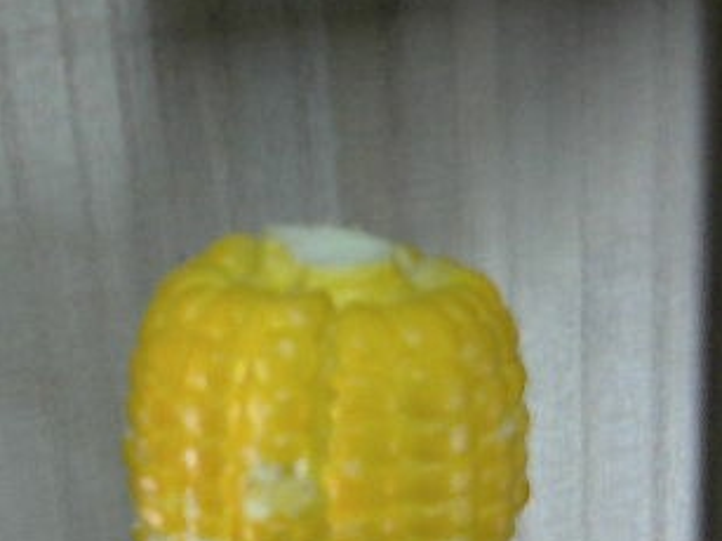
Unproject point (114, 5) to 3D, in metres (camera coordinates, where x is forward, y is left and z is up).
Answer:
(0.173, 0.040, 0.043)

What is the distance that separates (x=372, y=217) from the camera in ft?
0.631

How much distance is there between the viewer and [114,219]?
7.19 inches

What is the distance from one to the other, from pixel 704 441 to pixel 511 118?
2.95 inches

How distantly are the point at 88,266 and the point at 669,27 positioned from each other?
4.23 inches

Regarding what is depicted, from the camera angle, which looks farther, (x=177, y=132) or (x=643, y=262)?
(x=643, y=262)

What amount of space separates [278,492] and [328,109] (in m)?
0.084

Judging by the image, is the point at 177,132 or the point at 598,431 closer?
the point at 177,132

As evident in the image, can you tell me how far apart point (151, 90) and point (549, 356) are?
8.7 cm

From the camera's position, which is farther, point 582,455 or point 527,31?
point 582,455

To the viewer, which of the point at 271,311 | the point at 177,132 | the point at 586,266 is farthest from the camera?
the point at 586,266

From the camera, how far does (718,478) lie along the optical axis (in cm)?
22.0

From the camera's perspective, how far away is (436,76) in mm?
188

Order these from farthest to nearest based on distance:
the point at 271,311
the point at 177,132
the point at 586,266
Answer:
the point at 586,266 > the point at 177,132 > the point at 271,311

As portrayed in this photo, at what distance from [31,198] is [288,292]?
0.073 meters

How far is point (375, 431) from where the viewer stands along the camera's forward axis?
0.391 feet

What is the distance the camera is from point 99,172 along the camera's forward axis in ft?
0.591

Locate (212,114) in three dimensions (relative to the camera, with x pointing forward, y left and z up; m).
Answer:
(0.181, 0.025, 0.026)

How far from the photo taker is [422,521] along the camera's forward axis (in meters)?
0.122

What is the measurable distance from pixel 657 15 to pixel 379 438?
0.352 feet

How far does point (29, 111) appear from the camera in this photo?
0.573 ft

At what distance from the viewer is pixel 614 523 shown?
0.718 feet

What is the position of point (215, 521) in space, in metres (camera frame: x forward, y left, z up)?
(0.122, 0.016, -0.028)
